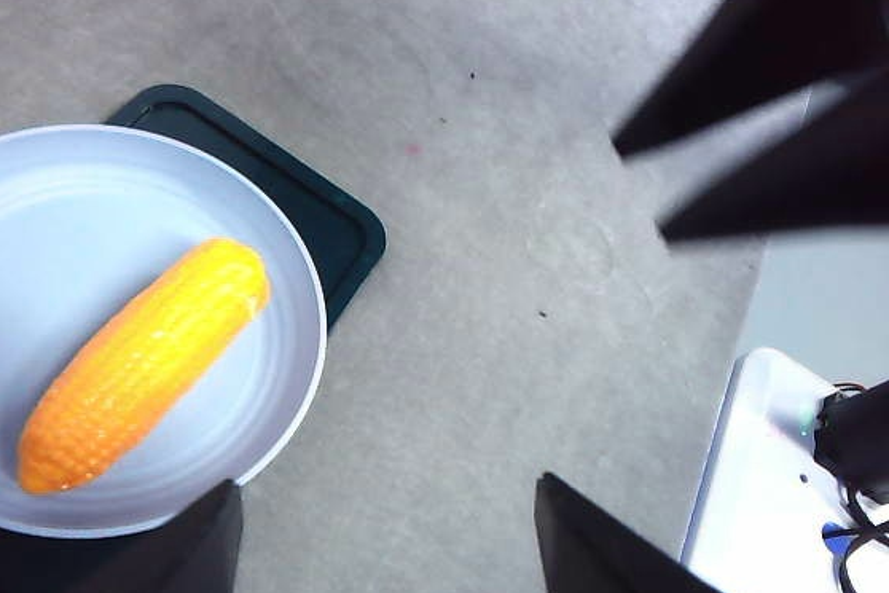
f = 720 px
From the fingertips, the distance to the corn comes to 22.1cm.
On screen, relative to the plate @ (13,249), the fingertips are lower.
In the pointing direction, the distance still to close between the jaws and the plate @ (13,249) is 23.6cm.
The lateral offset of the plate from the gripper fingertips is 18.3cm left.
